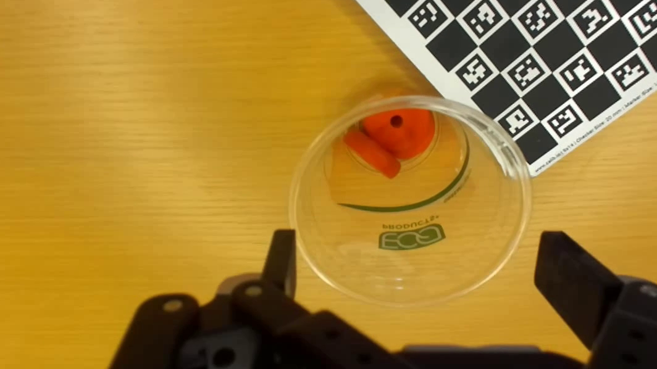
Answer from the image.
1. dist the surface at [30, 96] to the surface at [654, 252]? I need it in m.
Close to 0.422 m.
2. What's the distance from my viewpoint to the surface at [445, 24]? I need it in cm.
About 23.6 cm.
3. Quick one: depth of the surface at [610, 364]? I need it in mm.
Its depth is about 82 mm.
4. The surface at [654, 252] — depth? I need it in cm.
Roughly 30.7 cm from the viewpoint.
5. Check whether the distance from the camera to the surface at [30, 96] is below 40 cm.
yes
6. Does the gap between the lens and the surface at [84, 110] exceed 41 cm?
no
